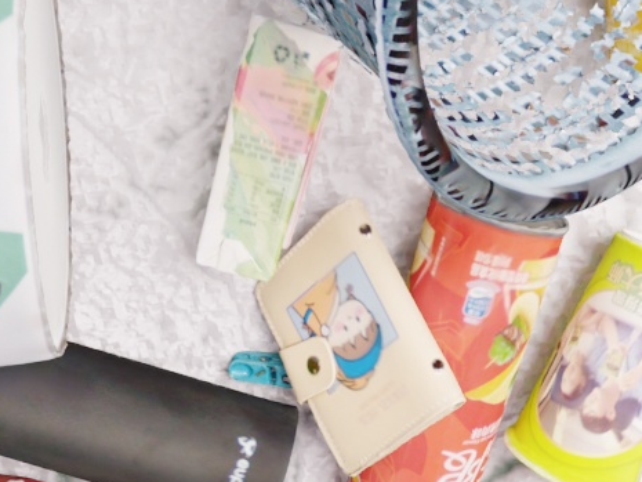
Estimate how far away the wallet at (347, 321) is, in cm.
62.3
